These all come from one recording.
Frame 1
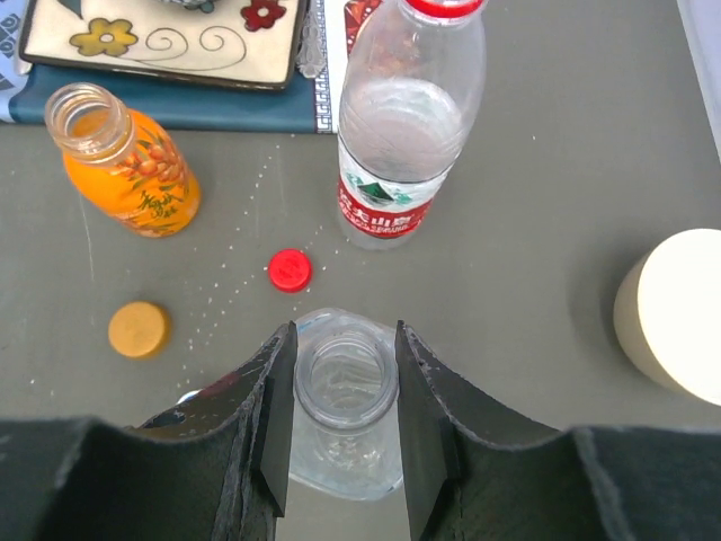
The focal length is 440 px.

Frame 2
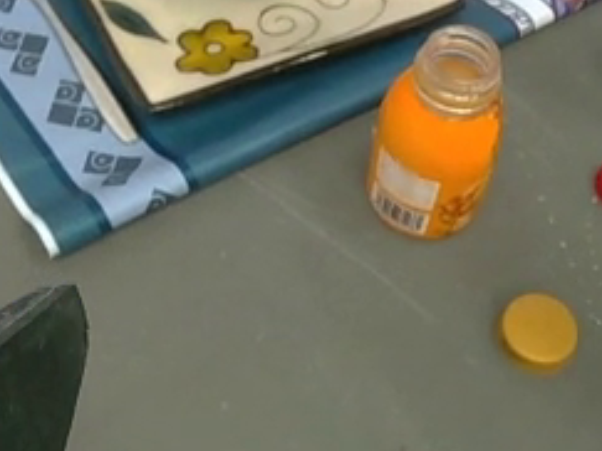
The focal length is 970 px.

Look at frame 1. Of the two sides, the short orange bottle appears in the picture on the left.
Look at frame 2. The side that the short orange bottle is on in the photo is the right.
